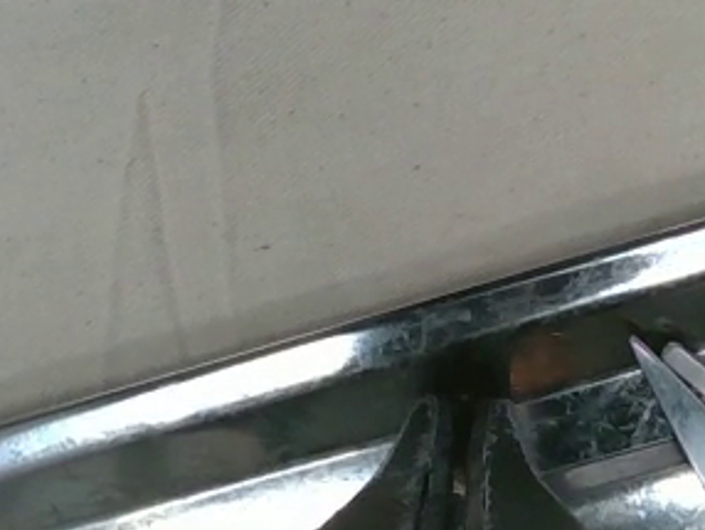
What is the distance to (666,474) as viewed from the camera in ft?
0.475

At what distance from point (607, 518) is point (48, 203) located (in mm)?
99

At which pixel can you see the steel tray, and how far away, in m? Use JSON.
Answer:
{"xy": [215, 393], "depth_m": 0.154}

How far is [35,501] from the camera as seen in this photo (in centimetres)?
16.4

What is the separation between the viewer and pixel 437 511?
3.85 inches

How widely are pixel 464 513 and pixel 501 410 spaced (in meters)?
0.039

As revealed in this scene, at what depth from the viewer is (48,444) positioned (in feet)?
0.527

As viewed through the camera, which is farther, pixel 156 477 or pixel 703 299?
pixel 156 477

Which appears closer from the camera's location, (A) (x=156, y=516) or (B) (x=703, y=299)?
(B) (x=703, y=299)

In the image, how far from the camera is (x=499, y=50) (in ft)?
0.455

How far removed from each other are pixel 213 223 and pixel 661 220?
6.8cm

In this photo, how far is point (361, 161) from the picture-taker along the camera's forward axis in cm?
14.6

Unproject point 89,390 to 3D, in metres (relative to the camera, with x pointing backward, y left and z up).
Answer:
(-0.161, 0.040, -0.020)

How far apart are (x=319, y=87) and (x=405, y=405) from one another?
0.050 metres

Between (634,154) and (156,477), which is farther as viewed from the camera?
(156,477)

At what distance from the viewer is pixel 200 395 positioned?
0.505ft

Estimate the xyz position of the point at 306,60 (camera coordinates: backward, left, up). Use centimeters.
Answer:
(-14.4, 0.6, 3.0)

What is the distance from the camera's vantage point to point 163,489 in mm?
161
